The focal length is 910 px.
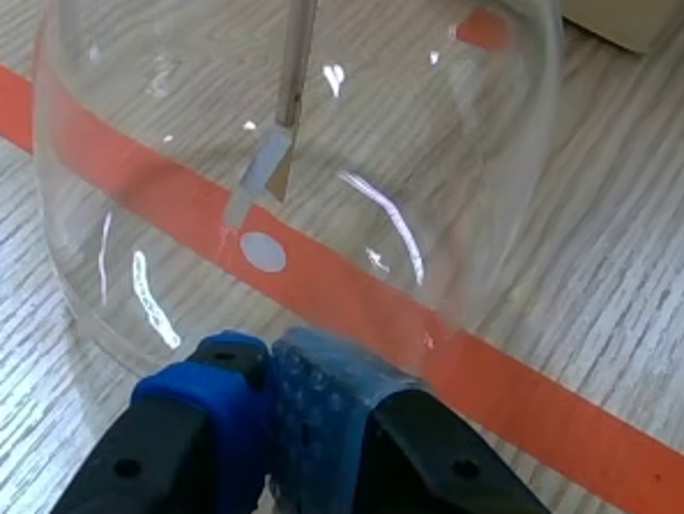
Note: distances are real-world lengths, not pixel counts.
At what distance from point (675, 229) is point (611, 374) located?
51 mm

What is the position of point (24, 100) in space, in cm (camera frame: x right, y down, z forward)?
(-8.2, -4.1, 23.0)

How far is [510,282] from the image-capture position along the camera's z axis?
22.0cm

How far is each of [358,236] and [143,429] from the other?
0.125m

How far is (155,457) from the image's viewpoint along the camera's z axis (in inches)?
3.53

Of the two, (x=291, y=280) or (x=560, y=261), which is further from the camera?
(x=560, y=261)

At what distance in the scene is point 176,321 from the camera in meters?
0.188

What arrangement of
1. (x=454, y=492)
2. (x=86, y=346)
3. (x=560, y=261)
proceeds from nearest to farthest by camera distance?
1. (x=454, y=492)
2. (x=86, y=346)
3. (x=560, y=261)

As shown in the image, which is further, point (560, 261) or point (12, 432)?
point (560, 261)

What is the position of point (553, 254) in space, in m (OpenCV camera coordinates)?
(0.050, 0.000, 0.228)

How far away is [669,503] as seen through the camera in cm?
18.9

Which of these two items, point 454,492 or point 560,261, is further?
point 560,261

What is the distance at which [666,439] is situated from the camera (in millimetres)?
200

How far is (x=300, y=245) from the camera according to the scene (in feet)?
0.683

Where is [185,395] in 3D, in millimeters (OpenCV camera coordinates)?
(-18, 16, 104)

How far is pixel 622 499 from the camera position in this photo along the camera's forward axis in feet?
0.617

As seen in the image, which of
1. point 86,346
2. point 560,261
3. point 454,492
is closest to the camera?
point 454,492

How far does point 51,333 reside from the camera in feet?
0.615

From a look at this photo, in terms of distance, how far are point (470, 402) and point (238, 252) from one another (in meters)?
0.060

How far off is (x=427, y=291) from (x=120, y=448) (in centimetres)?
12.8

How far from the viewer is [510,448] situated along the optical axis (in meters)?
0.191

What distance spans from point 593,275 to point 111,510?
0.168 metres

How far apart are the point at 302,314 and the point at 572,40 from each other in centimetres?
13.7
